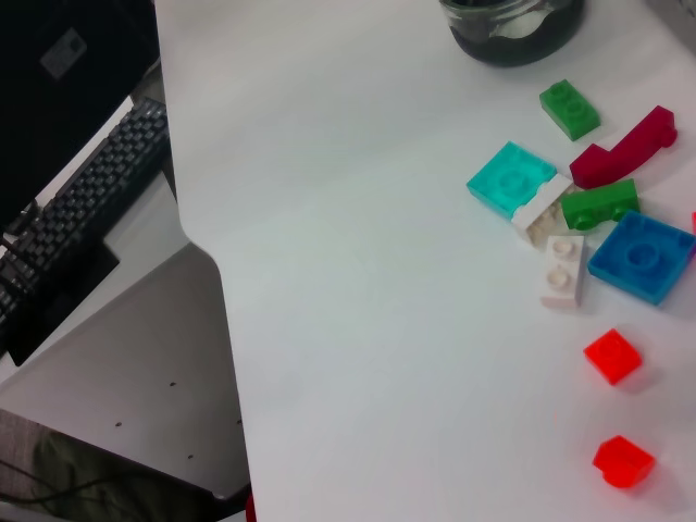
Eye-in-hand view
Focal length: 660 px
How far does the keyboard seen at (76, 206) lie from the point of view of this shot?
85.4 cm
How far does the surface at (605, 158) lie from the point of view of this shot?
30.8 cm
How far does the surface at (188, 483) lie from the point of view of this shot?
115.4 cm
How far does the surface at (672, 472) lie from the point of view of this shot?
24.6 cm
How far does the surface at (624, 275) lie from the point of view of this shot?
27.9 cm
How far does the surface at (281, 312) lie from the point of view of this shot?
37.1 cm
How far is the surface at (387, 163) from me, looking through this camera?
38.9 cm
